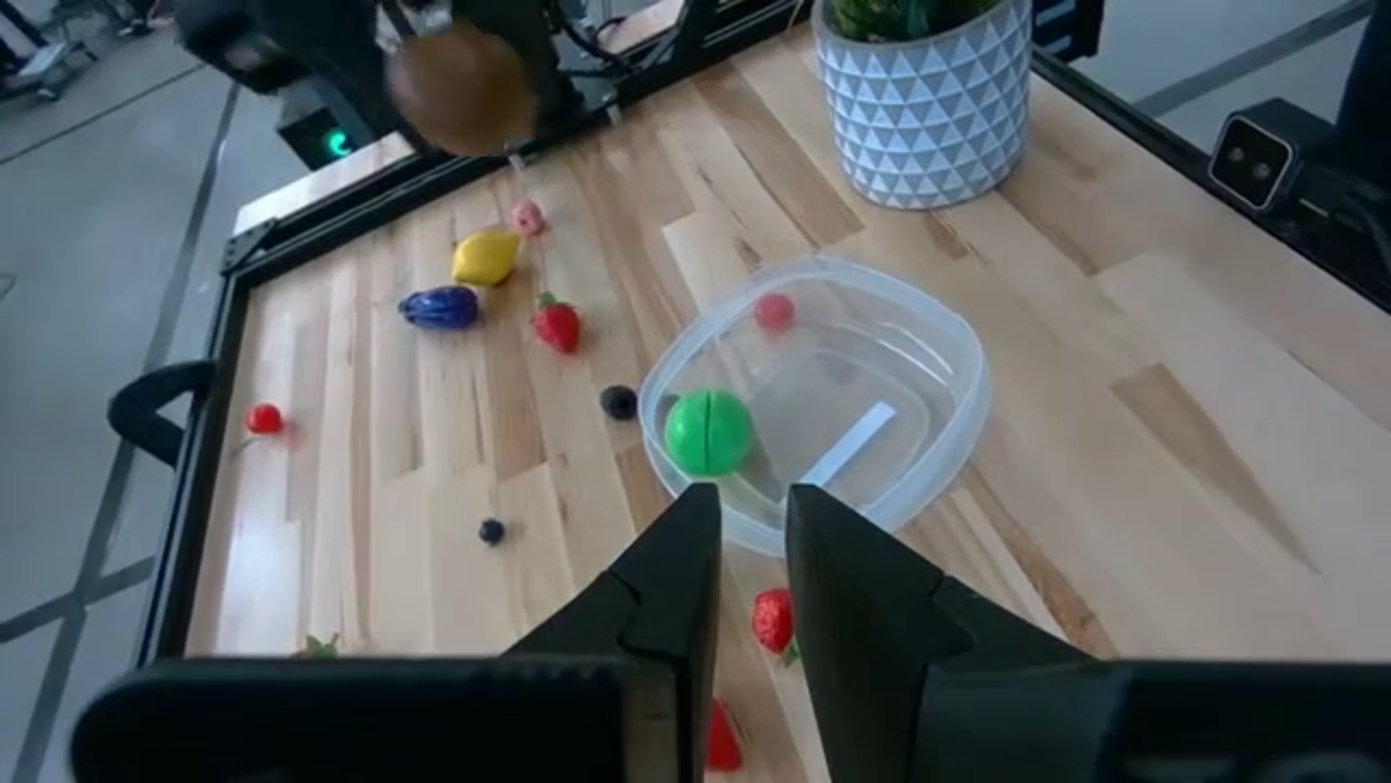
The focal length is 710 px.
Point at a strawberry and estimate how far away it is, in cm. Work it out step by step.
Pixel: (766, 623)
Endpoints: (769, 589), (777, 654)
Size in pixels = √((777 − 769)² + (654 − 589)²) = 65 px
Actual size ≈ 3.0 cm
Distance = focal length × actual size ÷ size in pixels = 710 × 3.0 ÷ 65 = 32.8 cm
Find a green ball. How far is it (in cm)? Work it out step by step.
Pixel: (707, 420)
Endpoints: (666, 432), (753, 432)
Size in pixels = 753 − 666 = 87 px
Actual size ≈ 4.8 cm
Distance = focal length × actual size ÷ size in pixels = 710 × 4.8 ÷ 87 = 39.2 cm
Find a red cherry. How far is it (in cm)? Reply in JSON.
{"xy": [264, 416], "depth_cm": 55.6}
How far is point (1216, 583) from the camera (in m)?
0.305
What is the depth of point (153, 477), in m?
2.000
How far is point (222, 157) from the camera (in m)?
3.210
